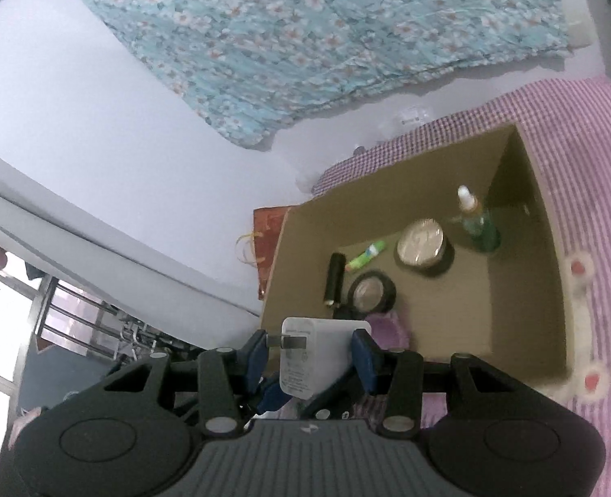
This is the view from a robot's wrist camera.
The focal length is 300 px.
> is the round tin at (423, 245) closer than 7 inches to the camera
no
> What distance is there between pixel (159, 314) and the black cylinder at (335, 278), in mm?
753 millimeters
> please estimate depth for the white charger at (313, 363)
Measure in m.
0.123 meters
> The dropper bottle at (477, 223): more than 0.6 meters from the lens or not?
no
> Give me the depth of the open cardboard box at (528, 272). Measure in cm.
23.5 centimeters
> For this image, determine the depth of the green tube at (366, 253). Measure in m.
0.388 meters
